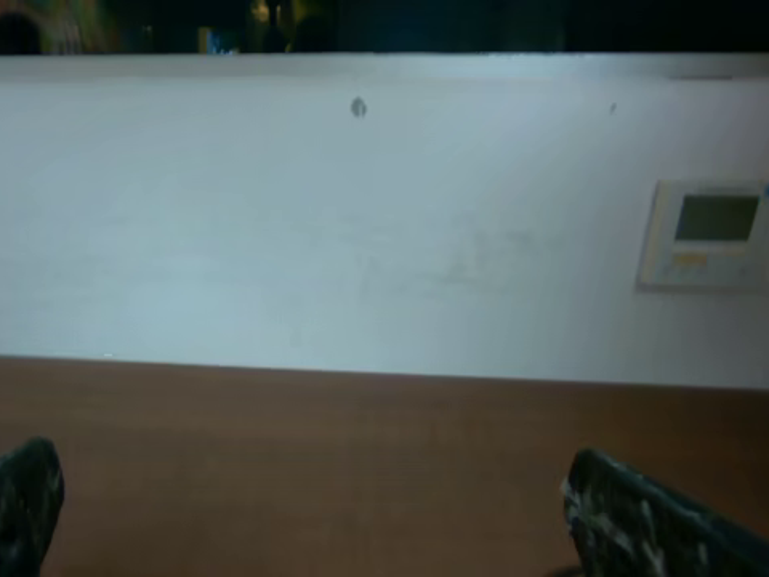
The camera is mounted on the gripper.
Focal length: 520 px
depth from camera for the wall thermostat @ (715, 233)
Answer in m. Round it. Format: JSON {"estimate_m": 0.60}
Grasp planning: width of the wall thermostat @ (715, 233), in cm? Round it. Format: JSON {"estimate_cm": 13}
